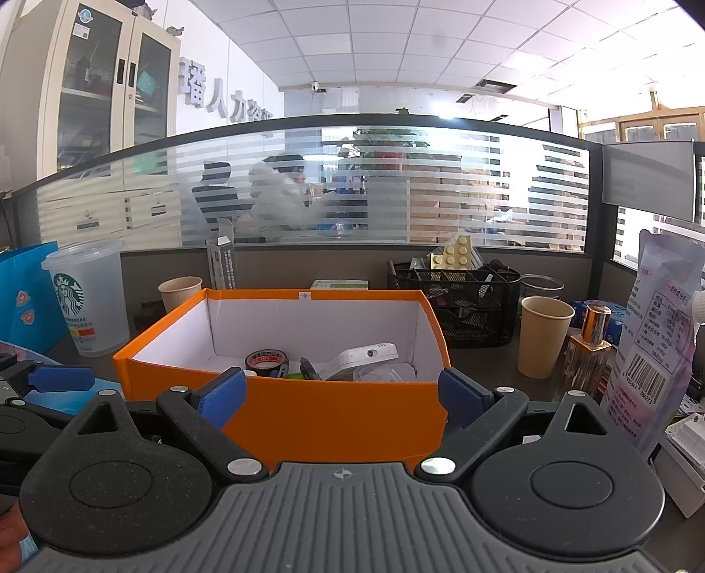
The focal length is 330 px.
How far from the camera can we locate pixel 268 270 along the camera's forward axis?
0.572 m

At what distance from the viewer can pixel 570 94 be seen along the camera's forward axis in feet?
10.674

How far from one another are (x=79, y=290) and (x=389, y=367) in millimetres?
463

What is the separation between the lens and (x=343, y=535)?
0.040m

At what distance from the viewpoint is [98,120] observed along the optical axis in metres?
0.810

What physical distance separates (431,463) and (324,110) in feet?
17.300

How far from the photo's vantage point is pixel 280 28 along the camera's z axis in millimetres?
2378

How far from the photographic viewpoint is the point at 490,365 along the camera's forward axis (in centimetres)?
41.7

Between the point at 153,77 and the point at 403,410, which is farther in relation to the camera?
the point at 153,77

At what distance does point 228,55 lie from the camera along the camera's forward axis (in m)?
2.448

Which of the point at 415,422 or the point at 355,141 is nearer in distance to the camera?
the point at 415,422

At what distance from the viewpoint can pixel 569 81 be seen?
9.334ft

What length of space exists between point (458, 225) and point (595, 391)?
34.4 centimetres

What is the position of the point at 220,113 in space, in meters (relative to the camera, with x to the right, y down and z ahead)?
(-1.101, -1.637, 2.524)

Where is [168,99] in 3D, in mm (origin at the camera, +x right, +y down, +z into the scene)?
(-822, -923, 1213)

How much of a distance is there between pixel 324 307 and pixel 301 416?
7.70 inches

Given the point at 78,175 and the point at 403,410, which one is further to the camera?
the point at 78,175
